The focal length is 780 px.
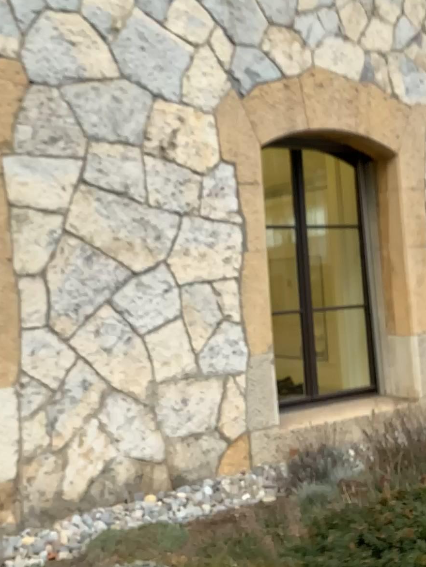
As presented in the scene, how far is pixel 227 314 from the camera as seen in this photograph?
16.0 feet

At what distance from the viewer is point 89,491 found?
427 cm

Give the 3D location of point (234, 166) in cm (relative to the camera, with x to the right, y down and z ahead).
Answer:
(14, -75, 492)

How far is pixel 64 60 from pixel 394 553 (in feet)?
11.5

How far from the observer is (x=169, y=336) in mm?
4621

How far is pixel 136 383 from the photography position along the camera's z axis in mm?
4478

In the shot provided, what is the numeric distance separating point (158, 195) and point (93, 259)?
0.58 meters

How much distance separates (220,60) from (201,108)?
356 mm

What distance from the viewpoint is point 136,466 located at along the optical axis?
4430mm

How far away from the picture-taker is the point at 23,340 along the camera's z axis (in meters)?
4.16

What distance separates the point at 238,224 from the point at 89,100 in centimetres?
123

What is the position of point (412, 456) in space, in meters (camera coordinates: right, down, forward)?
(1.02, 0.87, 4.06)

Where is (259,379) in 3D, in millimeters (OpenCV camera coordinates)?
(295, 602, 4972)

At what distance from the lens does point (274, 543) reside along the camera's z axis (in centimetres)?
157

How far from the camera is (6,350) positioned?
4035mm

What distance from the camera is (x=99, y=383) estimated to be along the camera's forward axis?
4345mm
